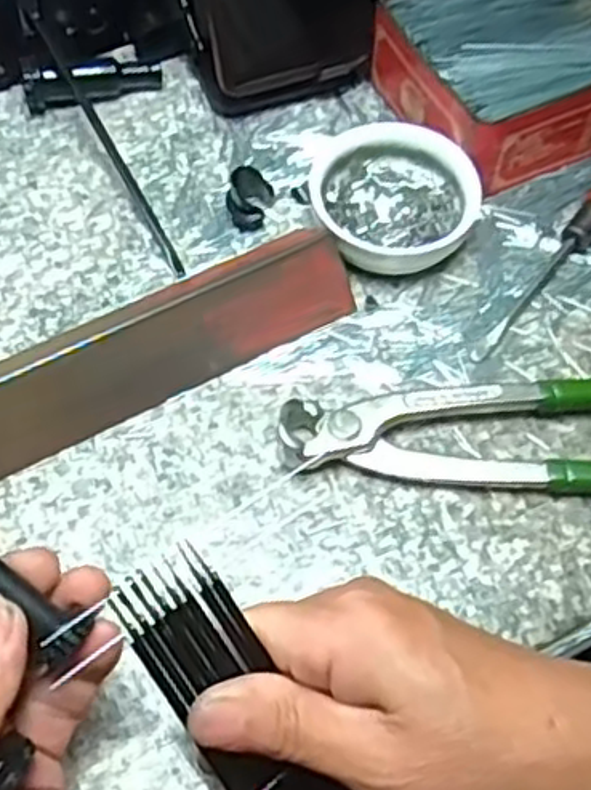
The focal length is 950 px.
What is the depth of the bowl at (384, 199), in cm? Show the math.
Edges: (308, 198), (483, 198)
True size ≈ 7.7 cm
Apparent size = 483 - 308 = 175 px
Depth = focal length · true size / apparent size = 950 · 7.7 / 175 = 41.8 cm
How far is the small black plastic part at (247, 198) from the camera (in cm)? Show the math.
Edges: (250, 165), (250, 232)
True size ≈ 3.0 cm
Apparent size = 232 - 165 = 67 px
Depth = focal length · true size / apparent size = 950 · 3.0 / 67 = 42.5 cm
